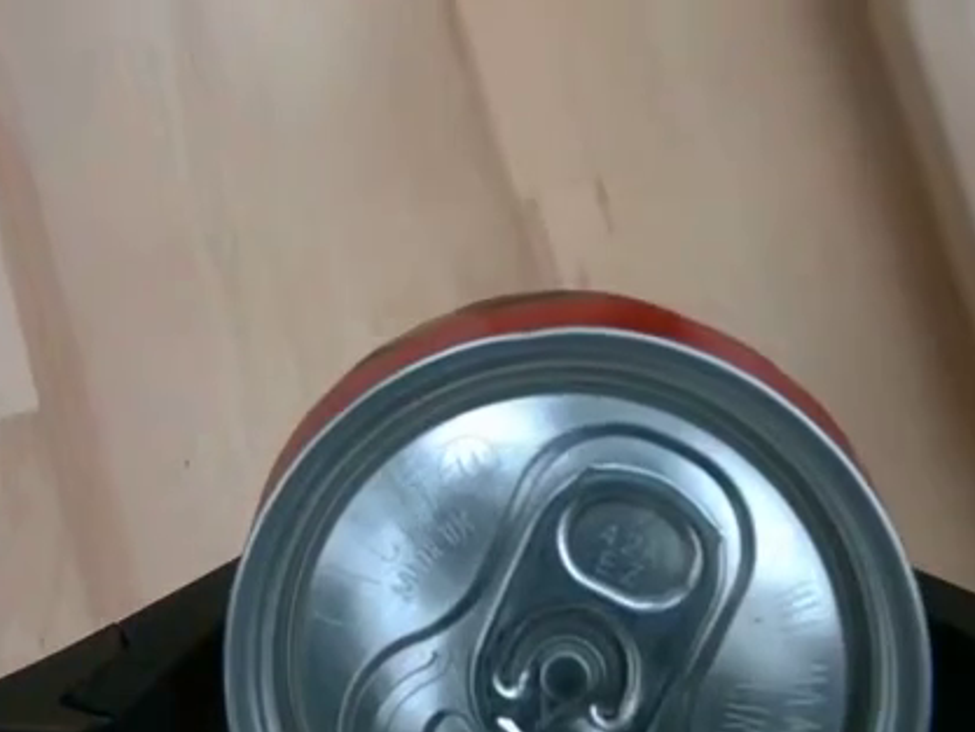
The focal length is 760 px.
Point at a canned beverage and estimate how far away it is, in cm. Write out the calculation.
Location: (578, 641)
Opposite edges: (241, 569), (905, 564)
Size in pixels = √((905 − 241)² + (569 − 564)²) = 664 px
Physical size ≈ 6.1 cm
Distance = focal length × physical size / size in pixels = 760 × 6.1 / 664 = 7.0 cm
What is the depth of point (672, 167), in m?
0.187
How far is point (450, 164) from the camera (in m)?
0.194
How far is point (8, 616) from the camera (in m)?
0.200
